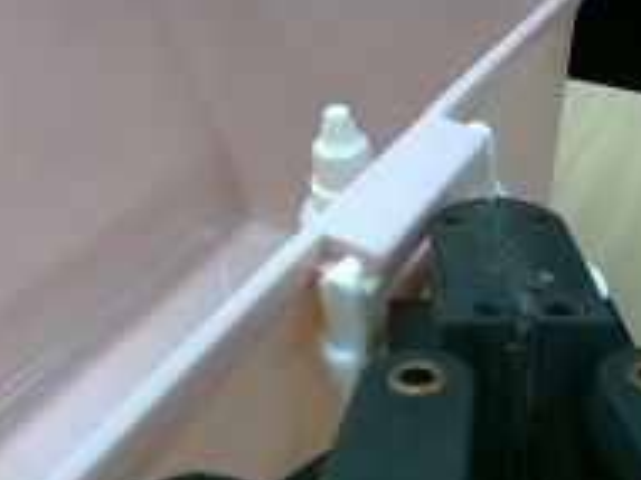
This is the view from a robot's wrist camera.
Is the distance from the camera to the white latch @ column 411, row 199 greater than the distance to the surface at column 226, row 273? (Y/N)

N.

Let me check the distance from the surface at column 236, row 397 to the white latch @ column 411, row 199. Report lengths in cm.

2.8

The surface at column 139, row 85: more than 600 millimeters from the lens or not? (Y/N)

N.

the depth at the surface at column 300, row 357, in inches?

3.3

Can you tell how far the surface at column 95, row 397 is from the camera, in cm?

24.3

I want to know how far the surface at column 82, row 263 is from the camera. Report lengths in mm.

269

